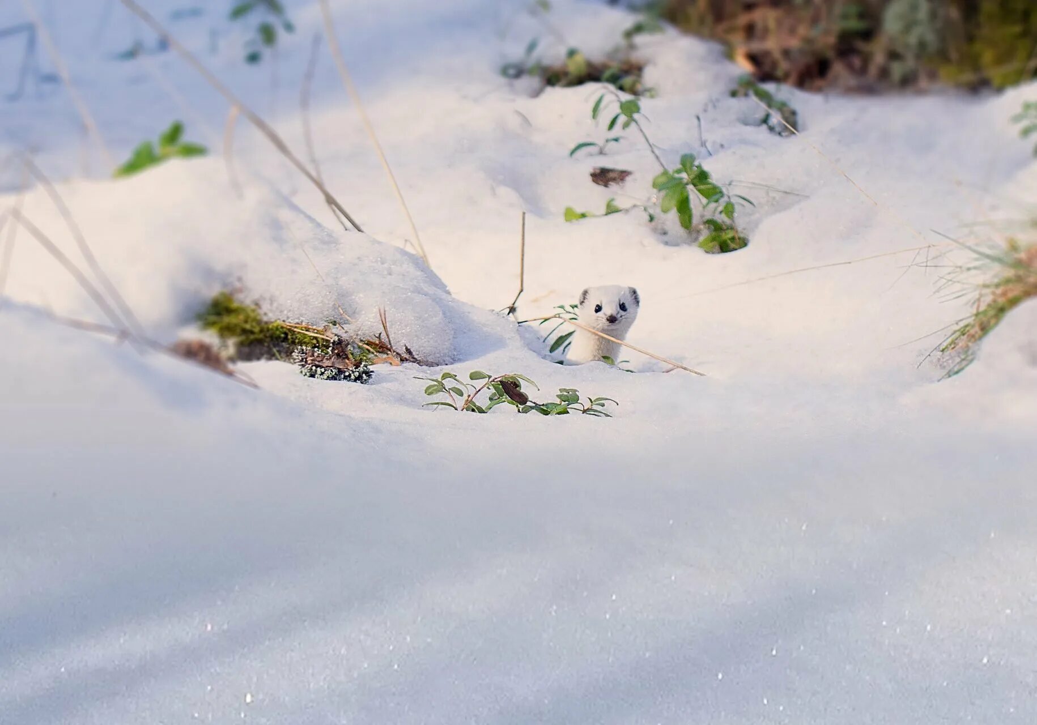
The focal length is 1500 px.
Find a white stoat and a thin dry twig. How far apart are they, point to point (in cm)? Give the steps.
White stoat: at (604, 319), depth ≈ 92.7 cm
Thin dry twig: at (807, 269), depth ≈ 92.5 cm
Gap in the image plane ≈ 12.9 cm
Depth gap = 92.7 - 92.5 = 0.2 cm
Distance = sqrt(gap in the image plane^2 + depth gap^2) = sqrt(12.9^2 + 0.2^2) = 12.9 cm
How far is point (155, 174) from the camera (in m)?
0.74
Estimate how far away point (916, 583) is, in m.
0.66
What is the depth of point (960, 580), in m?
0.66
